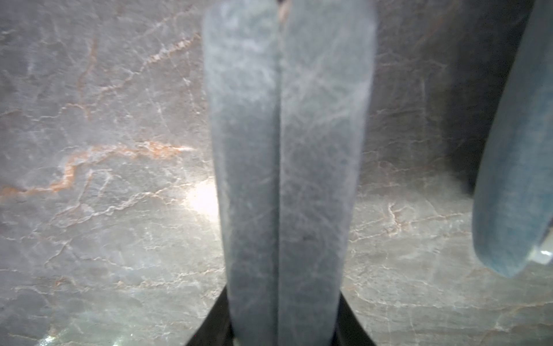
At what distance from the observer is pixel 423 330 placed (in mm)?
150

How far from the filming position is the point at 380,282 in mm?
140

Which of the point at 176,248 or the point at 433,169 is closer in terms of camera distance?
the point at 433,169

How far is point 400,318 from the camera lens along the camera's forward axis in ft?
0.487

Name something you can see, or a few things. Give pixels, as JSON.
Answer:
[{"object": "grey-blue felt case", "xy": [287, 149]}]

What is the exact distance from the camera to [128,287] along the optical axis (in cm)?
16.9

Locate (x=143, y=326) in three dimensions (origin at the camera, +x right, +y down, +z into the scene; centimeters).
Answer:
(-12.7, 14.0, 18.5)

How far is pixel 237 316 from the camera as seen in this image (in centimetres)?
6.2

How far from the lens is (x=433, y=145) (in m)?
0.107

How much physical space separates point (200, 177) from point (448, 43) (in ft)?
0.492

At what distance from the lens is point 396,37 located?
0.093 metres

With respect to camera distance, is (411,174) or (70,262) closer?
(411,174)

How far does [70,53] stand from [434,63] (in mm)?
197

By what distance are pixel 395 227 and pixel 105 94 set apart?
19.6cm

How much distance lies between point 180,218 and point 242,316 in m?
0.099

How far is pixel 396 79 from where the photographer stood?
0.099 meters

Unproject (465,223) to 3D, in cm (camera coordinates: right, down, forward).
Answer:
(11.6, 3.2, 11.9)

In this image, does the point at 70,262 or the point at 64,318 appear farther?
the point at 64,318
